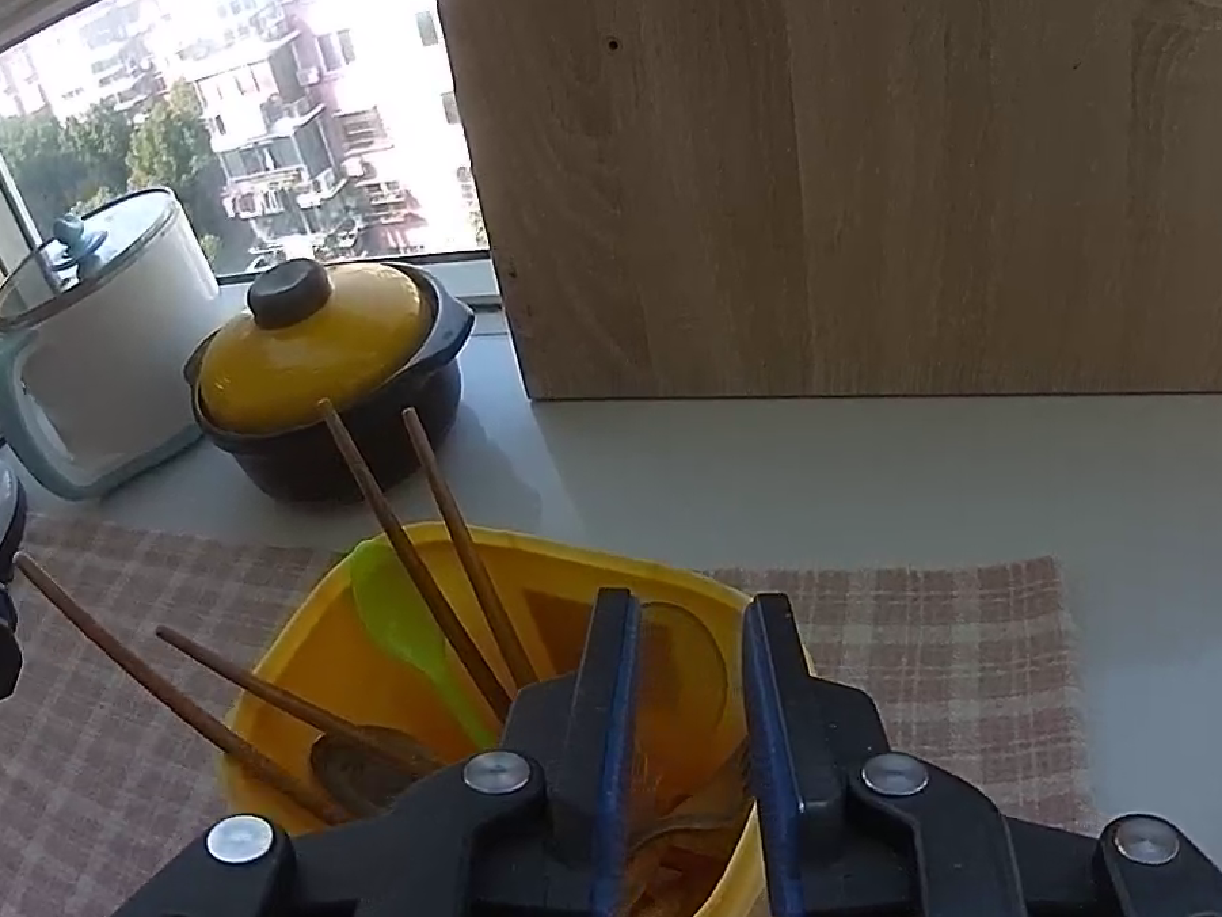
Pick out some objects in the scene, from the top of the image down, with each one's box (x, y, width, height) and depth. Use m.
- green plastic spatula: [343, 537, 153, 212], 0.237 m
- wooden spoon: [308, 726, 114, 92], 0.206 m

